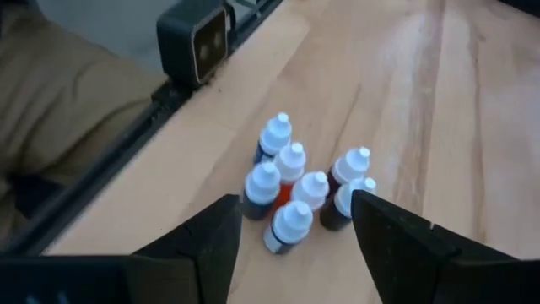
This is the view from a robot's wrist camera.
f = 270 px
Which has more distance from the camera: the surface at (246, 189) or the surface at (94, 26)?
The surface at (94, 26).
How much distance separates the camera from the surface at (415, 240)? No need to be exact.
0.07 m.
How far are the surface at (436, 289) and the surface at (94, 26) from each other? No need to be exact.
1.68 m.
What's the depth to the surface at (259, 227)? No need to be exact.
0.16 m.
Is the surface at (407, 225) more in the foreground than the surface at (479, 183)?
Yep.
